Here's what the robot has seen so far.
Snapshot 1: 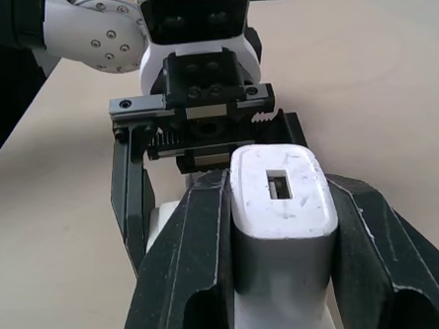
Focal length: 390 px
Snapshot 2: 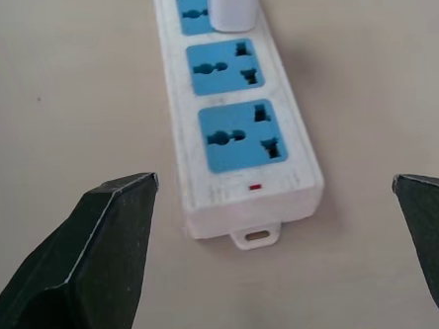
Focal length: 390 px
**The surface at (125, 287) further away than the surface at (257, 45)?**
no

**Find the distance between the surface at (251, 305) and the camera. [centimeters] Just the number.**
16.7

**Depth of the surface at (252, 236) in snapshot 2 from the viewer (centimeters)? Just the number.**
18.2

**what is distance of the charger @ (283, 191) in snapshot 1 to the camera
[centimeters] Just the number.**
9.0

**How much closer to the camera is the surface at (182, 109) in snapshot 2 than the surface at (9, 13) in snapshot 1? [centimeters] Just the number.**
4.0

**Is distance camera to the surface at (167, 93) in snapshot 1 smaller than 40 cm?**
yes

